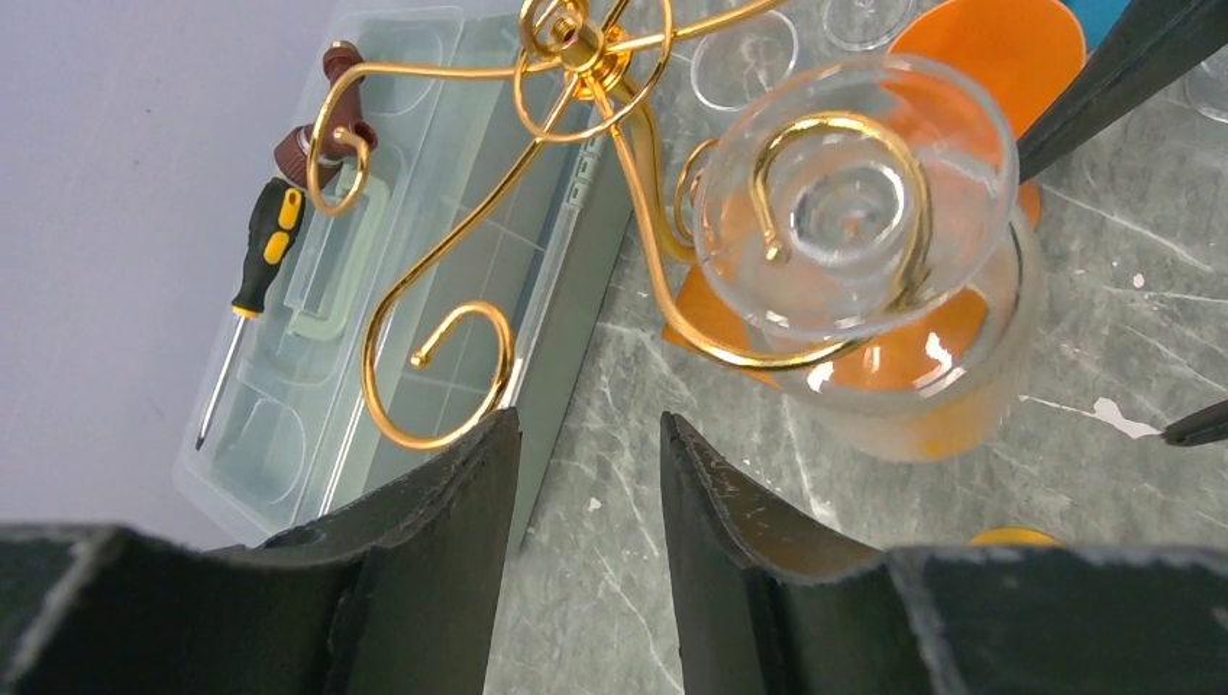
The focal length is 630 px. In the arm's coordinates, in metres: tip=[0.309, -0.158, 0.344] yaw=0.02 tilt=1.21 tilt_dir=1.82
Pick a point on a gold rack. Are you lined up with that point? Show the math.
Gold rack: pixel (577, 47)
Spot straight below the gripper: (853, 485)
Error right in the picture: about -0.007 m
Error up in the picture: about 0.111 m
Picture right, in the arm's axes = (cos(yaw), sin(yaw)) = (cos(0.02), sin(0.02)) = (1.000, 0.020)
Picture up, in the arm's axes = (-sin(yaw), cos(yaw)) = (-0.020, 1.000)
Move = error right * picture right + error up * picture up = -0.007 * (1.000, 0.020) + 0.111 * (-0.020, 1.000) = (-0.009, 0.111) m
Target = tip + move = (0.309, -0.158) + (-0.009, 0.111) = (0.300, -0.047) m
Distance to move = sqrt((-0.009)^2 + 0.111^2) = 0.111 m
Lined up (within 0.02 m)? 0.111 >= 0.02, so no
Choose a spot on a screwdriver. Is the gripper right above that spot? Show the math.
Screwdriver: pixel (274, 223)
Spot straight below the gripper: (853, 485)
Error right in the picture: about -0.323 m
Error up in the picture: about 0.171 m
Picture right, in the arm's axes = (cos(yaw), sin(yaw)) = (cos(0.02), sin(0.02)) = (1.000, 0.020)
Picture up, in the arm's axes = (-sin(yaw), cos(yaw)) = (-0.020, 1.000)
Move = error right * picture right + error up * picture up = -0.323 * (1.000, 0.020) + 0.171 * (-0.020, 1.000) = (-0.326, 0.165) m
Target = tip + move = (0.309, -0.158) + (-0.326, 0.165) = (-0.017, 0.007) m
Distance to move = sqrt((-0.326)^2 + 0.165^2) = 0.365 m
Lined up (within 0.02 m)? 0.365 >= 0.02, so no
